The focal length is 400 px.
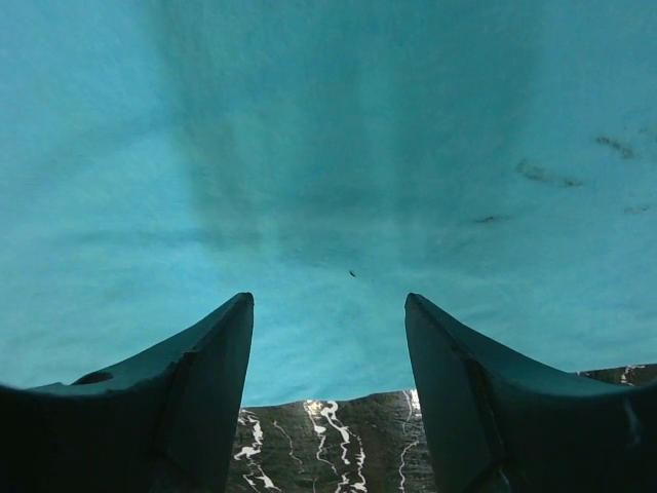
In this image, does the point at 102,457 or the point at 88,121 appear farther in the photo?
the point at 88,121

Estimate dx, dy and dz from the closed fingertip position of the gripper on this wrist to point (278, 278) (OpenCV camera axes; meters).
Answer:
(-0.022, -0.007, 0.029)

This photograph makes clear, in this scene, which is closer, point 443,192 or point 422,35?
point 422,35

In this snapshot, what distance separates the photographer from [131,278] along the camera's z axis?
186 mm

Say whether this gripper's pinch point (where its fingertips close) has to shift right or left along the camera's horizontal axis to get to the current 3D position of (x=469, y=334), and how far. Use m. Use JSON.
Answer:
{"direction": "right", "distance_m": 0.037}

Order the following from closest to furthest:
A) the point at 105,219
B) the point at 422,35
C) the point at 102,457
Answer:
1. the point at 102,457
2. the point at 422,35
3. the point at 105,219

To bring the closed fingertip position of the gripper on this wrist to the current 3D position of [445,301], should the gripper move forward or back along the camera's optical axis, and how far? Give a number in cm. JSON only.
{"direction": "forward", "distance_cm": 2.8}

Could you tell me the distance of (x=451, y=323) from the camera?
0.11 meters

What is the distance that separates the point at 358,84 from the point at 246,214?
66 mm

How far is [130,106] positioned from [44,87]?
3.1cm

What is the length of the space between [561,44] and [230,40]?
102mm

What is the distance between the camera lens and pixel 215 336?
0.336 ft

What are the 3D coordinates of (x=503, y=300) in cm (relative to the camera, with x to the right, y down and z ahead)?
(7.4, 2.1, 17.4)

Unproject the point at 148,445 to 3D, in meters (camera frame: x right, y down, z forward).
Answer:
(-0.031, 0.032, 0.066)

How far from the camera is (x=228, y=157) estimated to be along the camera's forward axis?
0.489 ft

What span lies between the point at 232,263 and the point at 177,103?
0.07 meters

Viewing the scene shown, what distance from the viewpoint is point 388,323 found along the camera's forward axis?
18.7 centimetres

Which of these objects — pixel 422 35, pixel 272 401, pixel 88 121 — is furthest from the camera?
pixel 272 401

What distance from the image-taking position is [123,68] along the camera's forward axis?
13.4 centimetres

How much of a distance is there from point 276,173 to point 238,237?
0.113ft

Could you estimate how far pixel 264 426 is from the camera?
24.3cm

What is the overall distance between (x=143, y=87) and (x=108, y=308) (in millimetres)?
114

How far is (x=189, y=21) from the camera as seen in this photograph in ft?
0.41

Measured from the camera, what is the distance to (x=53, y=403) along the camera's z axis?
44 mm

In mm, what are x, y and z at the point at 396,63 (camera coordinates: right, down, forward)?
(20, -59, 127)

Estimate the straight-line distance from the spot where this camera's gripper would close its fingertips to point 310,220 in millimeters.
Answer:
34

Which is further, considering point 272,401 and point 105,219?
point 272,401
